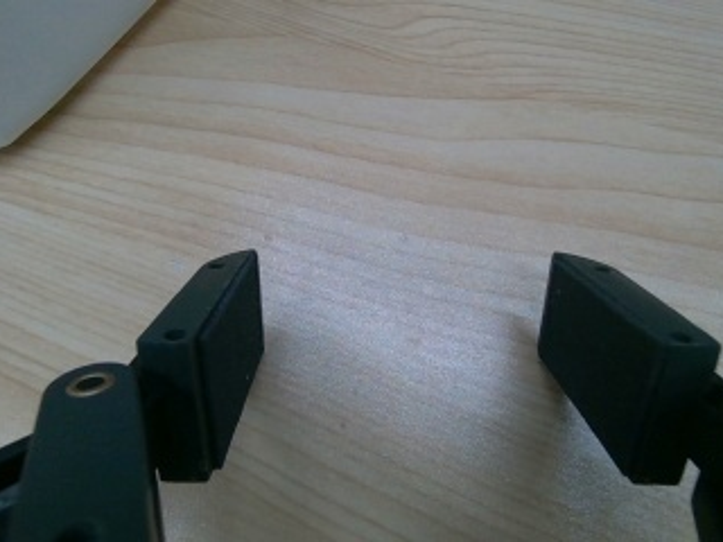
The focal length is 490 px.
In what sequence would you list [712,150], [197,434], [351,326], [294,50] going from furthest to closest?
[294,50], [712,150], [351,326], [197,434]

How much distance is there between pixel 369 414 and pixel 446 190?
0.061m

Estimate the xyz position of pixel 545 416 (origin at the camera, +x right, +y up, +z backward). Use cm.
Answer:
(3.7, -3.0, -10.0)

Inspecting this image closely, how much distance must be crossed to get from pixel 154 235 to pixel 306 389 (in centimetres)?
5.5

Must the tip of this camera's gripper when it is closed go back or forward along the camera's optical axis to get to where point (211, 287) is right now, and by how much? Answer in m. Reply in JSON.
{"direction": "back", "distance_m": 0.035}

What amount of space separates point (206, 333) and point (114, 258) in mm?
67

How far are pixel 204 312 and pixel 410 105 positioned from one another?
0.321 feet

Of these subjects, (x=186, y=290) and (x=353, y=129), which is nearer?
(x=186, y=290)

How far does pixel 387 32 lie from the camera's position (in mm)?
158

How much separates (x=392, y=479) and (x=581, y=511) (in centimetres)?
3.6

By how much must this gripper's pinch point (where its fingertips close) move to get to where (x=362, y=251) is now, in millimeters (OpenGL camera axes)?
(-9, 11, -6)

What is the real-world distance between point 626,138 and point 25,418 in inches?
6.38

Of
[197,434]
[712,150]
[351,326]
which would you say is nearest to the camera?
[197,434]

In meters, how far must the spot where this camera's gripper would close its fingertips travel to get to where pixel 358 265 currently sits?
0.014

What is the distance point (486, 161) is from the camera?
13.2cm

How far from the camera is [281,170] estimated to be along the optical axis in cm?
13.1

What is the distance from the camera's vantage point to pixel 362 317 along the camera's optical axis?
0.362ft

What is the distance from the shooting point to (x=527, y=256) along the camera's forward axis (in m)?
0.118

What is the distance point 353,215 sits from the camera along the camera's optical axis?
0.406 ft

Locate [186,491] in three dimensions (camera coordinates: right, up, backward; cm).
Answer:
(-3.3, -4.2, -9.3)

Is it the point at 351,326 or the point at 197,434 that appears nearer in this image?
the point at 197,434

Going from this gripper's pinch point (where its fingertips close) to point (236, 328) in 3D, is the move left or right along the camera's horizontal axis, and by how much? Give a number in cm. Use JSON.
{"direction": "left", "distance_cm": 2.9}

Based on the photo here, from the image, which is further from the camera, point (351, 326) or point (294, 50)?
point (294, 50)

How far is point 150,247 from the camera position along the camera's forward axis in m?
0.120

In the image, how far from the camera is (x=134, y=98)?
0.474 ft

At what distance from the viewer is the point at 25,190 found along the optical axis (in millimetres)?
129

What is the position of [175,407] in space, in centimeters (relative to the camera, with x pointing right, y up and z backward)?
(-2.4, -1.8, -6.4)
